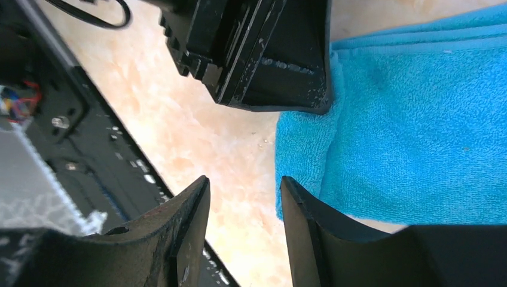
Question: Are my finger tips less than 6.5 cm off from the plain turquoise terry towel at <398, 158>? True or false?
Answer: false

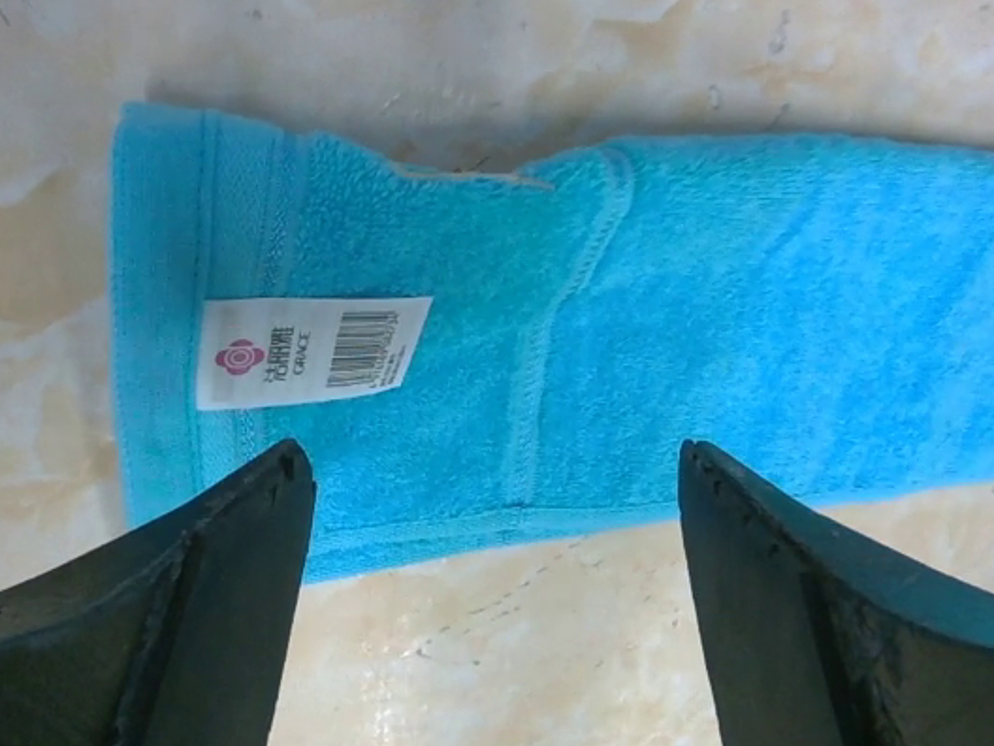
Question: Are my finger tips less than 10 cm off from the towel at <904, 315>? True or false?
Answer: false

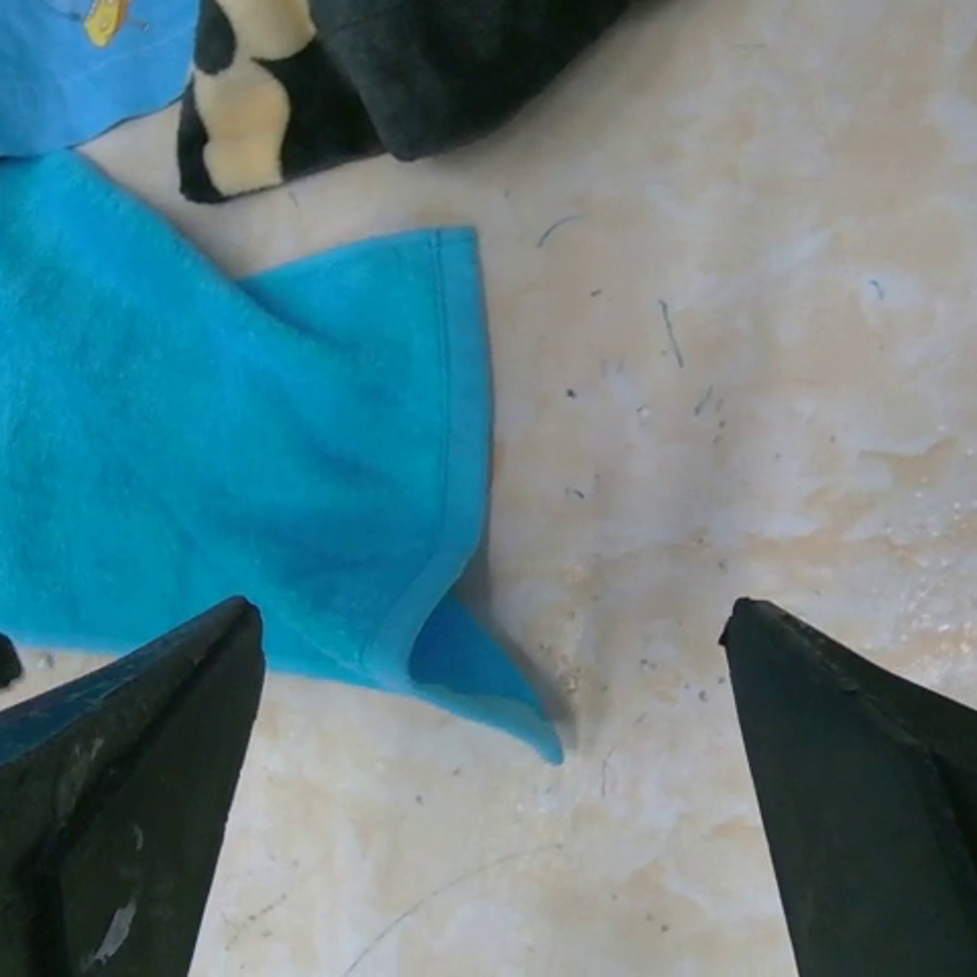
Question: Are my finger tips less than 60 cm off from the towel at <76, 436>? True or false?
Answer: true

